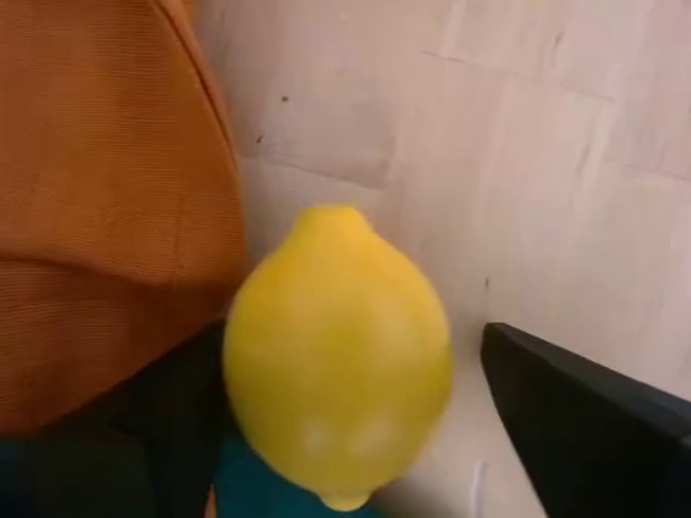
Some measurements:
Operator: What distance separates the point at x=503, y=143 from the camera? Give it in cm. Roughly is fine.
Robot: ~11 cm
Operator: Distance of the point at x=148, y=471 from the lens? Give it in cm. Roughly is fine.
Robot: ~6 cm
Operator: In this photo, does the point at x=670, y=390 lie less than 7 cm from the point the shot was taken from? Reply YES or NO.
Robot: NO
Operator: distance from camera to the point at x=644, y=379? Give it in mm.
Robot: ~115 mm
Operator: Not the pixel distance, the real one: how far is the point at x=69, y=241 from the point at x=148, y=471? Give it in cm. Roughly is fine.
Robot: ~5 cm
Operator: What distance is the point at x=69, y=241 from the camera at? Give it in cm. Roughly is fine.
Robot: ~8 cm
